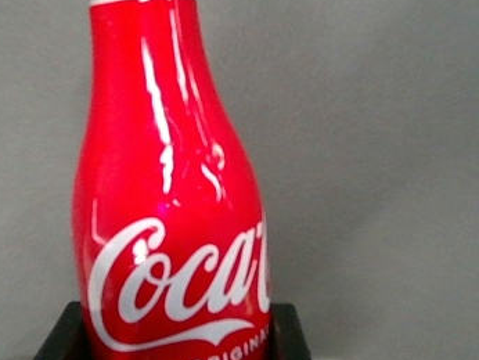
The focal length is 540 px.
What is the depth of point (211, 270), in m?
0.119
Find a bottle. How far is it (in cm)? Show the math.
Position in the image: (168, 269)
Edges: (72, 203), (257, 183)
Apparent size = sqrt((257 - 72)^2 + (203 - 183)^2) = 186 px
True size: about 4.4 cm
Distance = focal length * true size / apparent size = 540 * 4.4 / 186 = 12.8 cm
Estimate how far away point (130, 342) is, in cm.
12.2
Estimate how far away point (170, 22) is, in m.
0.120
